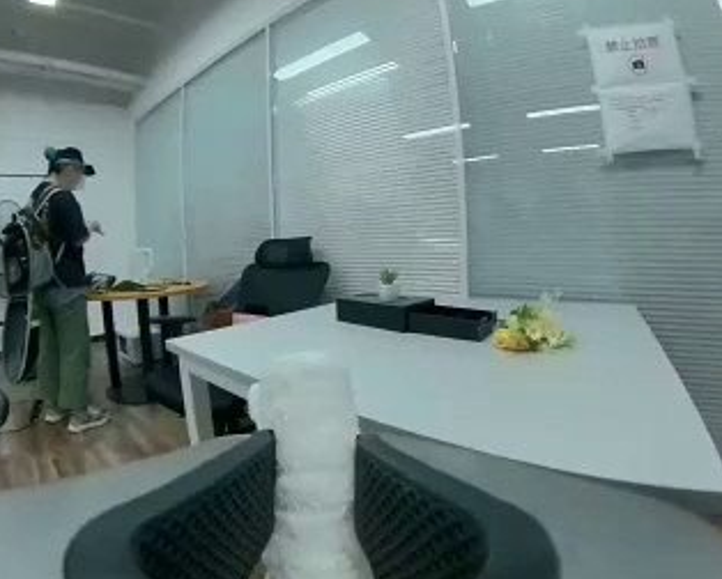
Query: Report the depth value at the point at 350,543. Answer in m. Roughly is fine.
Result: around 0.11 m
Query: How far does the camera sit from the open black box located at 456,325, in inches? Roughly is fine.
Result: around 32 in
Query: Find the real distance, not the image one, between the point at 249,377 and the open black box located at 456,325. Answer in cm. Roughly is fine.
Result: around 48 cm
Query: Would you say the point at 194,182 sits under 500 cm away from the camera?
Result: yes
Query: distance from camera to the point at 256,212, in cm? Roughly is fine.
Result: around 206 cm
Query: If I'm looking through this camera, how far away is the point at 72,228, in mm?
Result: around 1418 mm
